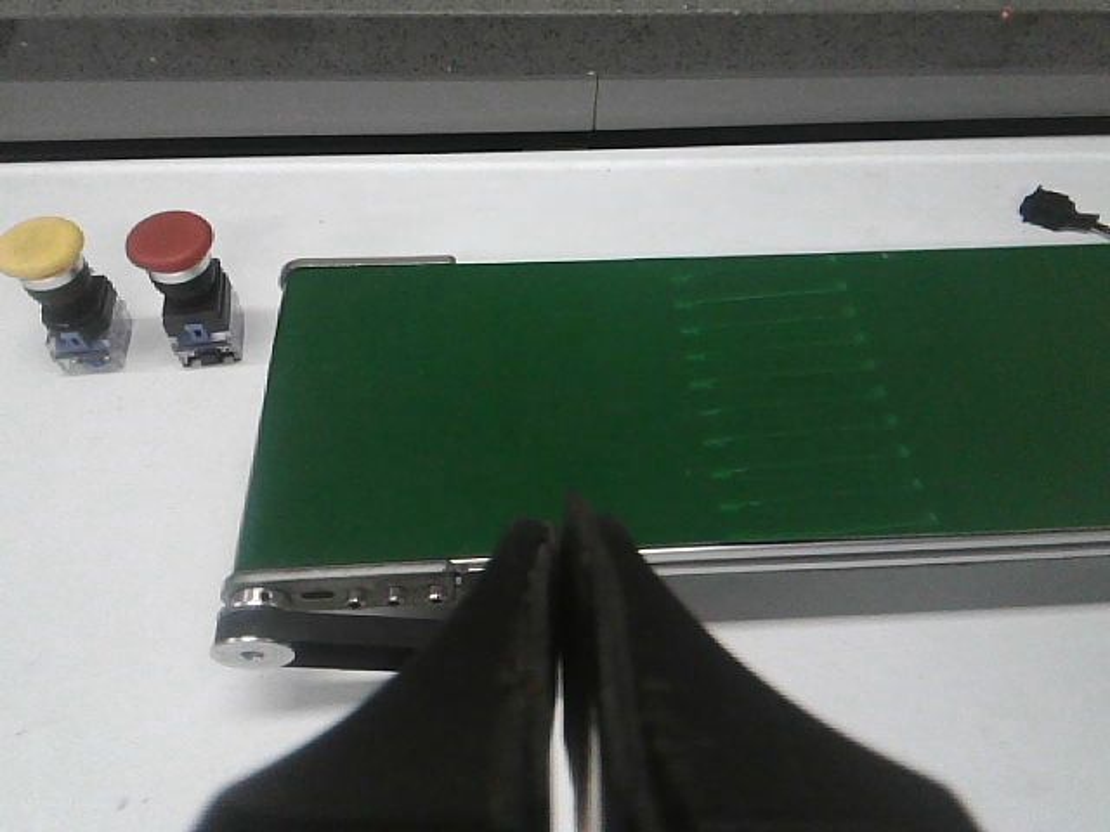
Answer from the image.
Prompt: Planning a pinch grasp on the red button at (170, 241): how wide is it?
Response: 3.7 centimetres

Prompt: Quick one: depth of the red button at (170, 241)?
Response: 39.2 centimetres

Prompt: So how far is the red button at (170, 241) from the yellow button at (40, 247)?
Response: 5.7 centimetres

Prompt: How far away from the viewer does the yellow button at (40, 247) sit?
Response: 38.8 centimetres

